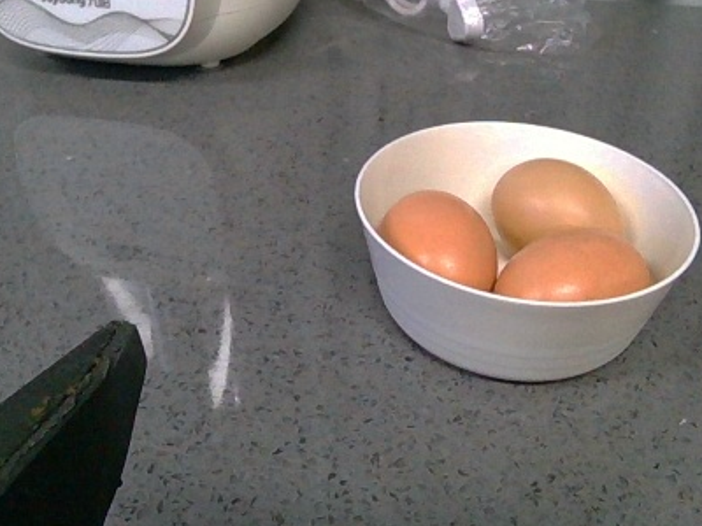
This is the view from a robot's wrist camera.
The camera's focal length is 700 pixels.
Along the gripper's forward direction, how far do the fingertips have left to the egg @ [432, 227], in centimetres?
12.8
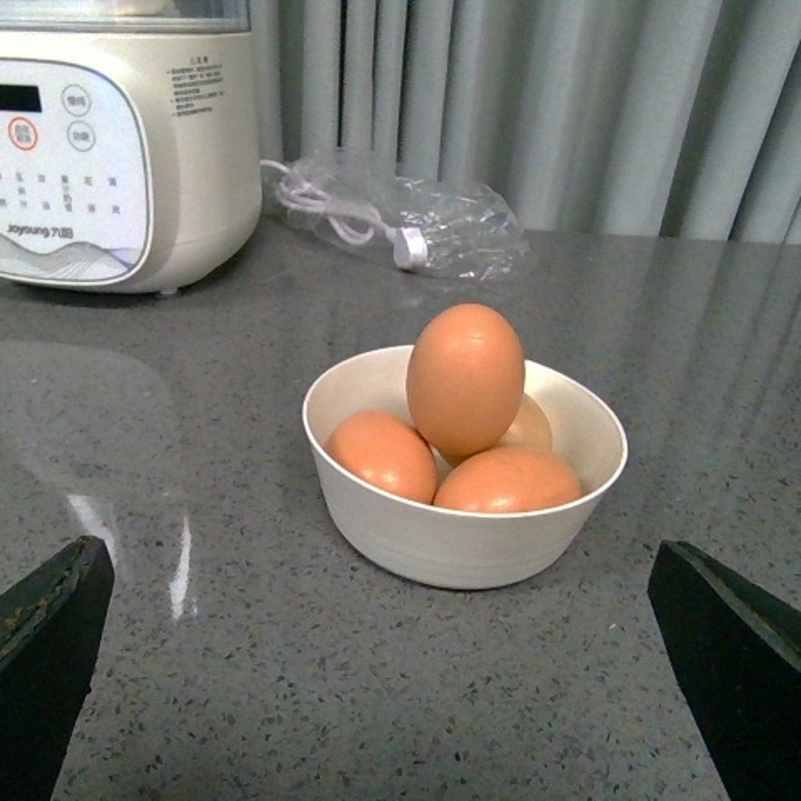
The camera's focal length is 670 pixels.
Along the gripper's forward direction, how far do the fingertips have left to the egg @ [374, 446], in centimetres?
12.9
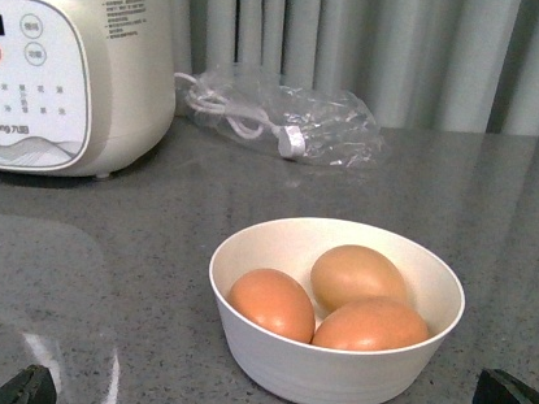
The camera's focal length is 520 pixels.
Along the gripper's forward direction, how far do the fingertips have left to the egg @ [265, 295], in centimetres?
12.8
